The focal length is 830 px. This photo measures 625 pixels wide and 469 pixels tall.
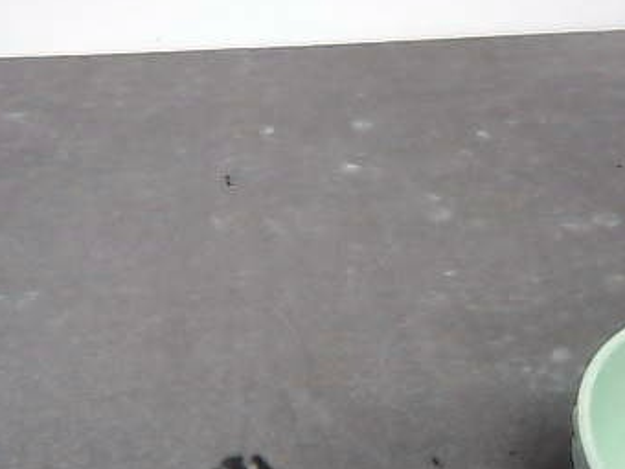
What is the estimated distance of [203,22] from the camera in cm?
78.3

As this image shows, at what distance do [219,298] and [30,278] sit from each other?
10.3 cm

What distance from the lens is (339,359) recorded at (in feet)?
1.193

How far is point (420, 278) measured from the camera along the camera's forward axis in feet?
1.396

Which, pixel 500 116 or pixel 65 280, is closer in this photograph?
pixel 65 280

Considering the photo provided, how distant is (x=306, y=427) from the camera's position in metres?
0.323

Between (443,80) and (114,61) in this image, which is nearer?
(443,80)

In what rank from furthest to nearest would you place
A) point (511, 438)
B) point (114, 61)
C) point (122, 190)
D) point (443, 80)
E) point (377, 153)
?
point (114, 61), point (443, 80), point (377, 153), point (122, 190), point (511, 438)

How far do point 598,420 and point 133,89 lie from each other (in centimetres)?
54.8

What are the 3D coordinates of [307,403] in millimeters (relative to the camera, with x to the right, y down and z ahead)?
(-2, 69, 336)

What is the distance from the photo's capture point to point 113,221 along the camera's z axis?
483mm

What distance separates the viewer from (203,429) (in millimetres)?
321

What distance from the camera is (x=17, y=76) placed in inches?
28.74

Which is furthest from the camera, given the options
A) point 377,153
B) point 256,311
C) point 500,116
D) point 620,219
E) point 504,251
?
point 500,116

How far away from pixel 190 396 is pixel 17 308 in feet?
0.378

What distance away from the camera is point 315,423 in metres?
0.325

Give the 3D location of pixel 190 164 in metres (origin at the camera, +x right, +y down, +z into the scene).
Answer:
(-0.081, -0.046, 0.556)

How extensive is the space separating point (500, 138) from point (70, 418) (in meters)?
0.373

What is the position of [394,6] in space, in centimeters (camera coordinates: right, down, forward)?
(7.3, -20.7, 79.8)

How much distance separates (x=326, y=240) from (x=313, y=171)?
0.307ft

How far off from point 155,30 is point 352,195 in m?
0.355

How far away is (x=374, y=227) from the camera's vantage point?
0.476m
